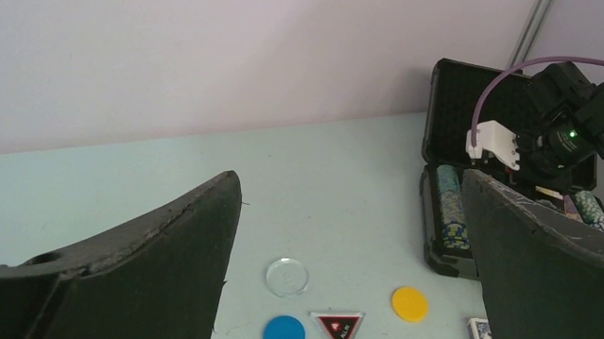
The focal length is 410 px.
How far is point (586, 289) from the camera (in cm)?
6.9
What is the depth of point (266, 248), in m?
0.583
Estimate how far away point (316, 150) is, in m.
0.785
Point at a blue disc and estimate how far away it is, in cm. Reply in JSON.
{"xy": [284, 332], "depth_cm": 48.8}
